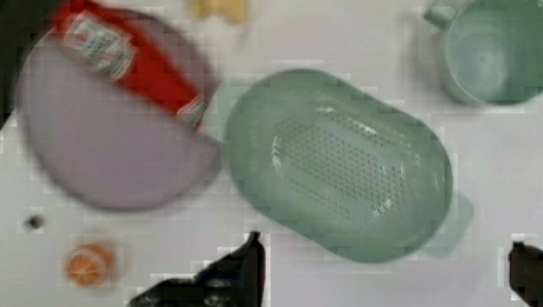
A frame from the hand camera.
### How far from the spot at x=542, y=239 is the spot at x=124, y=204?
A: 505 millimeters
B: 245 millimeters
A: 505 millimeters

### Depth of the spot at x=542, y=239 from the viewer?
A: 433 millimeters
B: 625 millimeters
C: 299 millimeters
B: 625 millimeters

### is the spot at x=273, y=261 closer than 300 millimeters to the camera
A: No
B: Yes
A: No

### How far is the spot at x=124, y=204 from me, looking through this camera?
A: 604 millimeters
B: 874 millimeters
A: 604 millimeters

